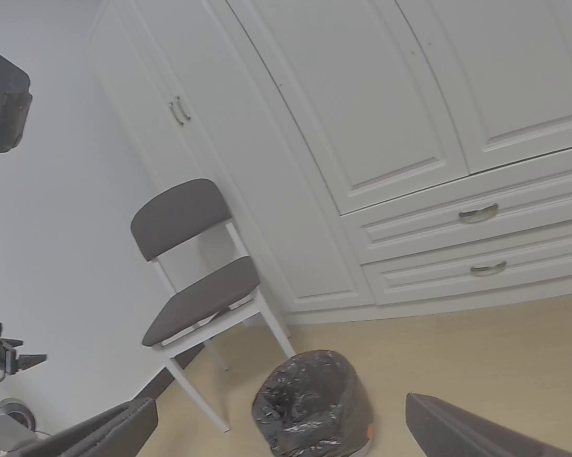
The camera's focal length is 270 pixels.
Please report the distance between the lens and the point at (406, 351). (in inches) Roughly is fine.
That's 30 inches.
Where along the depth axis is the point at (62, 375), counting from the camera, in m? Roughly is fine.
Around 0.82 metres.
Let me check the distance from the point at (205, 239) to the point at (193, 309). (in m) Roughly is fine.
About 0.56 metres.
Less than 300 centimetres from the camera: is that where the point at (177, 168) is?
Yes.
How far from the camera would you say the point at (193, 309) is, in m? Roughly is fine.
It's roughly 0.72 metres from the lens.
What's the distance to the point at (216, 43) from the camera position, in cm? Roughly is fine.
That's 80 centimetres.
